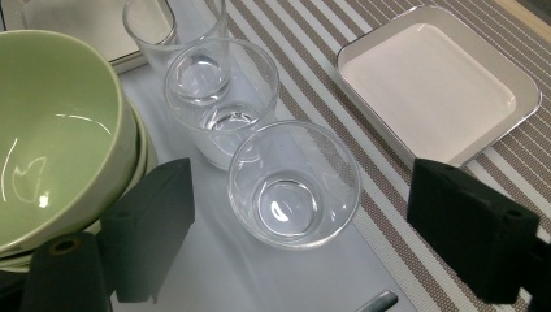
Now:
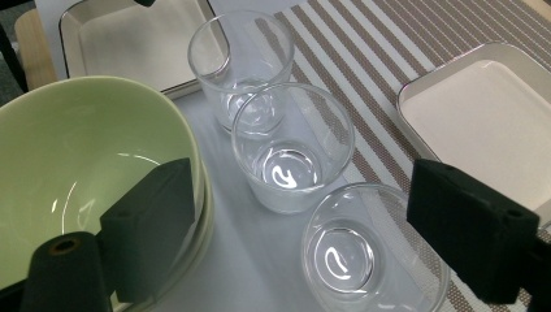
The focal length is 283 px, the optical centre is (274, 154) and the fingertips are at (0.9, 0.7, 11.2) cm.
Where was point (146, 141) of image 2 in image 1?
[82, 100]
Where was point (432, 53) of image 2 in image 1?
[368, 16]
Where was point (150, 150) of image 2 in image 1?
[87, 109]
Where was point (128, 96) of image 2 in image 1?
[58, 52]
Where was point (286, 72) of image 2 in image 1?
[221, 26]
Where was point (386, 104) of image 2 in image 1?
[328, 66]
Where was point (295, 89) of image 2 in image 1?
[233, 46]
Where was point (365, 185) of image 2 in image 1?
[293, 121]
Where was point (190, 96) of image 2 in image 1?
[139, 69]
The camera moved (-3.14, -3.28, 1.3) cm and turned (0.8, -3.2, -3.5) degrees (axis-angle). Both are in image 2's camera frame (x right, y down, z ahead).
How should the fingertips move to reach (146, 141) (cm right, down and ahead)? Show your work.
In image 1: (82, 100)
Lens distortion: small
Without the rotation = (82, 100) rotated by (-0.8, 3.2, 3.5) degrees = (108, 95)
Shift in y = 95 - 141 = -46 px
Pixels from centre = 95 - 154 = -59 px
Depth = (focal length * move down - pixels from centre * move ahead) / shift = (283 * (-3.28) - (-59) * 1.3) / (-46) = (-928.24 - (-76.7)) / (-46) = -851.54 / (-46) = 18.5 cm
Right of the camera = (x - centre x) * depth / focal length = (146 - 274) * 18.5 / 283 = -8.4 cm
Down from the camera = (y - centre y) * depth / focal length = (141 - 154) * 18.5 / 283 = -0.8 cm
From the fingertips = (right, down, depth) - fingertips = (-8.4, -0.8, 18.5) - (0.9, 0.7, 11.2) = (-9.3, -1.5, 7.3) cm
Is that point where the fingertips would close? no
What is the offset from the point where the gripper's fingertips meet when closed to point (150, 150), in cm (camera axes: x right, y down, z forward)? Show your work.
In image 1: (87, 109)
Lens distortion: small
Without the rotation = (87, 109) rotated by (-0.8, 3.2, 3.5) degrees = (112, 104)
Shift in y = 104 - 150 = -46 px
Pixels from centre = 104 - 154 = -50 px
Depth = (focal length * move down - pixels from centre * move ahead) / shift = (283 * (-3.28) - (-50) * 1.3) / (-46) = (-928.24 - (-65)) / (-46) = -863.24 / (-46) = 18.8 cm
Right of the camera = (x - centre x) * depth / focal length = (150 - 274) * 18.8 / 283 = -8.2 cm
Down from the camera = (y - centre y) * depth / focal length = (150 - 154) * 18.8 / 283 = -0.3 cm
From the fingertips = (right, down, depth) - fingertips = (-8.2, -0.3, 18.8) - (0.9, 0.7, 11.2) = (-9.1, -1.0, 7.6) cm
Is that point where the fingertips would close? no
